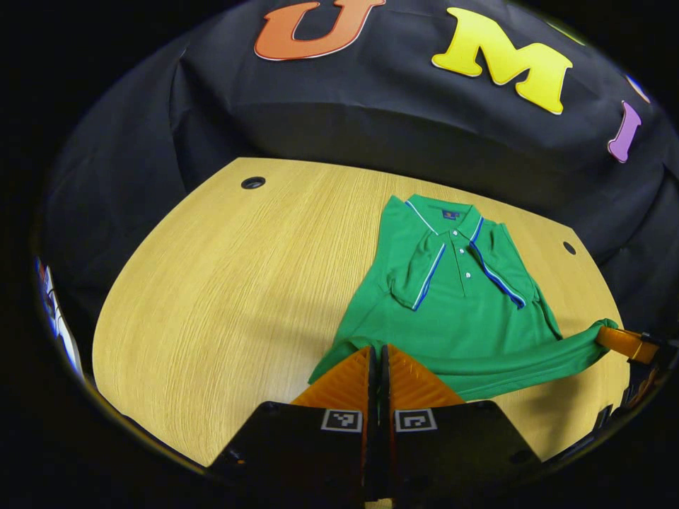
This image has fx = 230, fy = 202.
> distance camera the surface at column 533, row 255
~33.6 centimeters.
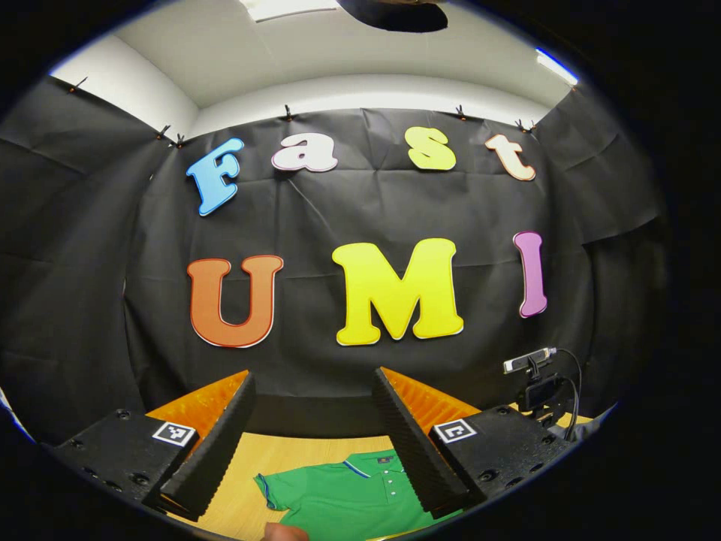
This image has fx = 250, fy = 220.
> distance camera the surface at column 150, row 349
~51.0 centimeters.
